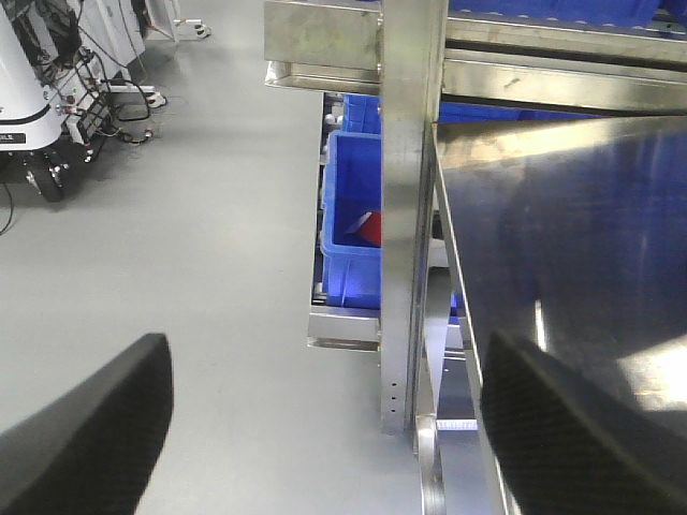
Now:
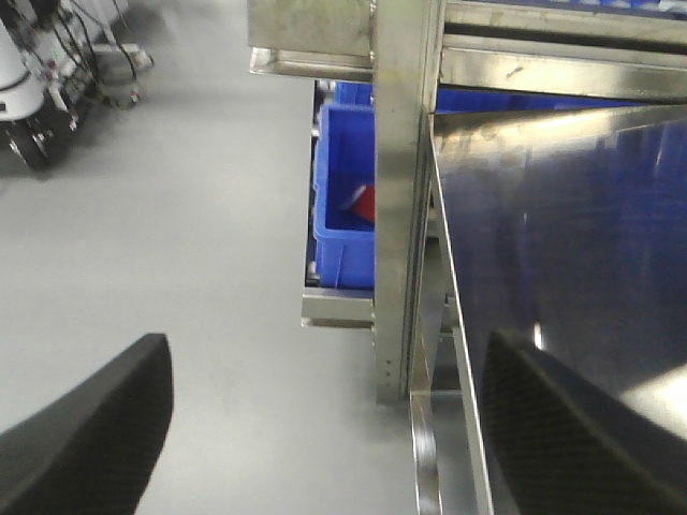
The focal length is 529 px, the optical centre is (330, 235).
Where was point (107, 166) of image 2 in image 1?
[119, 198]
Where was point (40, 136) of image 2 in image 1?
[56, 168]
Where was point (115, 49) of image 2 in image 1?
[131, 89]
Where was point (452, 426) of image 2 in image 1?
[458, 457]
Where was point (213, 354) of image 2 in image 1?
[217, 380]
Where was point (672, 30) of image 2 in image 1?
[659, 46]
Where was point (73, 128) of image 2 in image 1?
[88, 161]
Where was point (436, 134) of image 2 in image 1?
[439, 140]
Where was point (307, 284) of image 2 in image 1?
[314, 303]
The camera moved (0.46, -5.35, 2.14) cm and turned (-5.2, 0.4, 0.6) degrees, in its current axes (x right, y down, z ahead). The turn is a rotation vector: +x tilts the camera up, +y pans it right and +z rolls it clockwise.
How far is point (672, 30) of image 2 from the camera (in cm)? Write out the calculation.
Match in image 1: (659, 46)
Lens distortion: small
Corrected for the turn = (659, 46) rotated by (5.2, -0.4, -0.6) degrees = (664, -13)
Parallax in y = -13 - 30 = -43 px
Pixels from centre = -13 - 235 = -248 px
Depth = (focal length · move down - pixels from centre · move ahead) / parallax = (529 · (-5.35) - (-248) · 2.14) / (-43) = (-2830.15 - (-530.72)) / (-43) = -2299.43 / (-43) = 53.5 cm
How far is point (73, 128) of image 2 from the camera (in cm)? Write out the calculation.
Match in image 1: (88, 161)
Lens distortion: small
Corrected for the turn = (88, 161) rotated by (5.2, -0.4, -0.6) degrees = (78, 114)
Parallax in y = 114 - 128 = -14 px
Pixels from centre = 114 - 235 = -121 px
Depth = (focal length · move down - pixels from centre · move ahead) / parallax = (529 · (-5.35) - (-121) · 2.14) / (-14) = (-2830.15 - (-258.94)) / (-14) = -2571.21 / (-14) = 183.7 cm
